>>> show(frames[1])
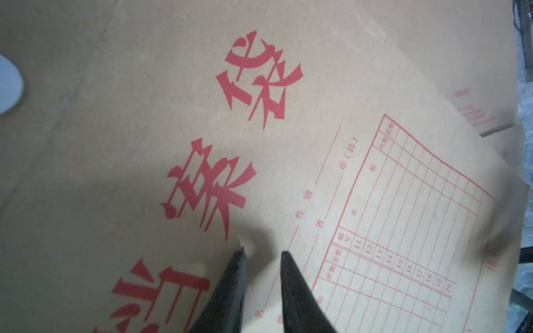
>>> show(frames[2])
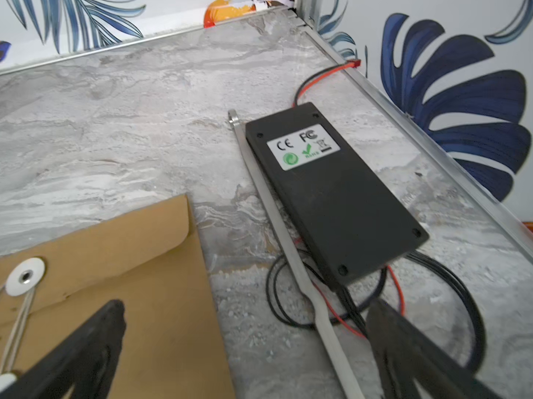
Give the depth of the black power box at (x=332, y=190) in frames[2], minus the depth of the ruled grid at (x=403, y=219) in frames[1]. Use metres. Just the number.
0.056
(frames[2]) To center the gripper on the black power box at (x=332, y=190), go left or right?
right
